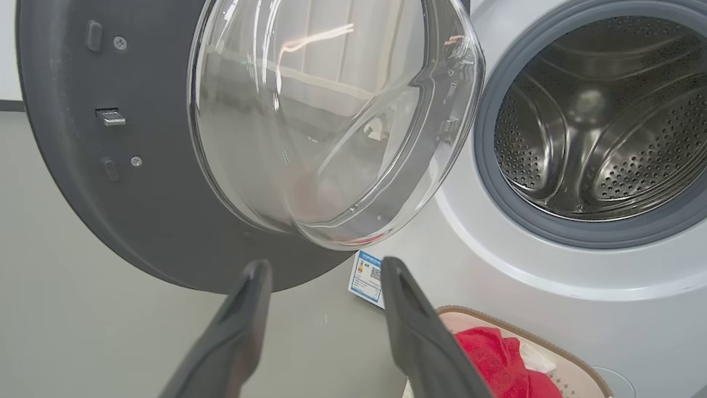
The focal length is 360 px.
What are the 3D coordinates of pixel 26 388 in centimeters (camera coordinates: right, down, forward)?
(-50.5, 29.1, 48.0)

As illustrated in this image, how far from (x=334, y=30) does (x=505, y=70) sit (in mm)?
323

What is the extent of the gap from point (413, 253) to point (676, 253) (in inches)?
14.91

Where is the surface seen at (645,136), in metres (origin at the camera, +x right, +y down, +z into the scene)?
(0.595, -0.128, 0.738)

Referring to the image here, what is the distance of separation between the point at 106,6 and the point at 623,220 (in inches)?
24.67

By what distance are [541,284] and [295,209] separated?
461 mm

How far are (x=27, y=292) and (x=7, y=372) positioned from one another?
7.67 inches

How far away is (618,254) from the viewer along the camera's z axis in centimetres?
52.5

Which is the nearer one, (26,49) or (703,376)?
(26,49)

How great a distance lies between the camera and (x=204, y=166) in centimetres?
28.1

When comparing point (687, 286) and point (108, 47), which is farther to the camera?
point (687, 286)

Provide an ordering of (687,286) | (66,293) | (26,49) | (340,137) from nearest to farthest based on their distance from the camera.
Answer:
(26,49) → (340,137) → (687,286) → (66,293)

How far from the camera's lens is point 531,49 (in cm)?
49.8

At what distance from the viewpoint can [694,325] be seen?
48.4 centimetres

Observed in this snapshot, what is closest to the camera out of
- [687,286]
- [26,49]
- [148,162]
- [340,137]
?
[26,49]

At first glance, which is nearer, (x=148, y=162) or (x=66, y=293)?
(x=148, y=162)

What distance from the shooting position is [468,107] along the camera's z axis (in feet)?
1.30

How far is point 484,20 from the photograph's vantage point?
0.52 m

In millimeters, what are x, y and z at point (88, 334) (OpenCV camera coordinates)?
(-478, 243, 589)

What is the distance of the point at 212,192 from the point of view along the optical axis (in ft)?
0.97

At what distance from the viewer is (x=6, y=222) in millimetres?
805

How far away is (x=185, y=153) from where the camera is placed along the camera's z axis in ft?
0.88

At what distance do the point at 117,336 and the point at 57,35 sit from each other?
0.59 meters
